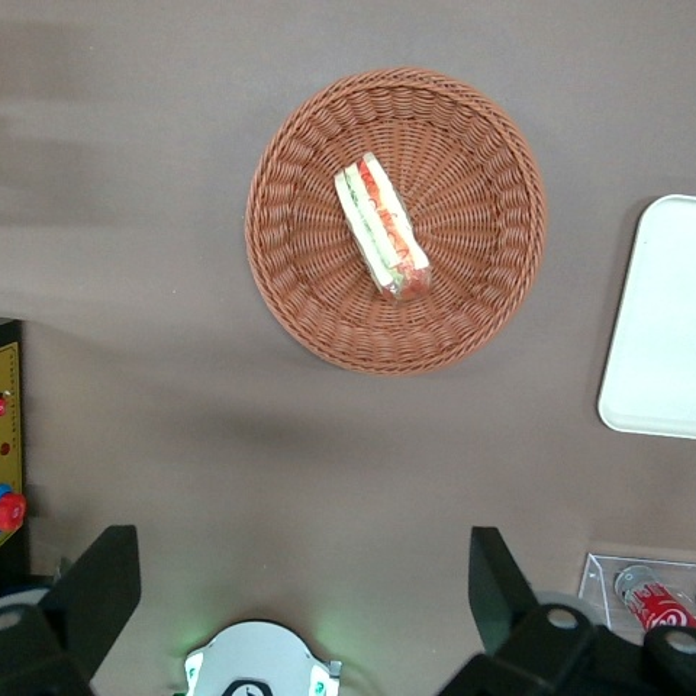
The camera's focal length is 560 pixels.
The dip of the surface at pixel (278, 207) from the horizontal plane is 54 deg.
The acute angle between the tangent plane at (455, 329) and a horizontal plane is 46 deg.
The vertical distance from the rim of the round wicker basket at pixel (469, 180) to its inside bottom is 42 millimeters.
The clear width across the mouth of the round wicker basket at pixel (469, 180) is 276 millimeters.
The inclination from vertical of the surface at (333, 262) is 89 deg.
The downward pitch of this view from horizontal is 77 deg.
